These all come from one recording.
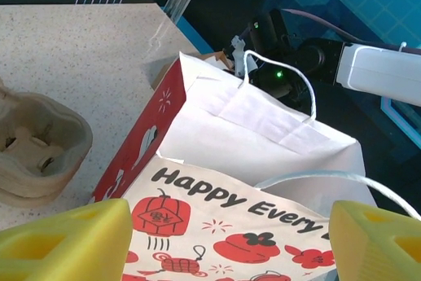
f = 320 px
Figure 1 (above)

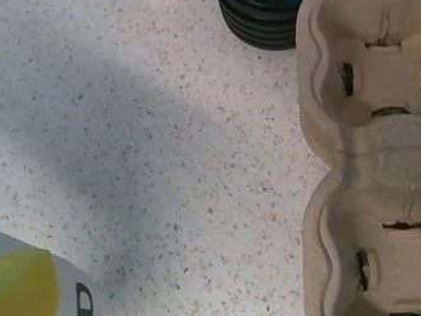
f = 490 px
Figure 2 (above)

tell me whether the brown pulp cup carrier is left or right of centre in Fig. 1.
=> left
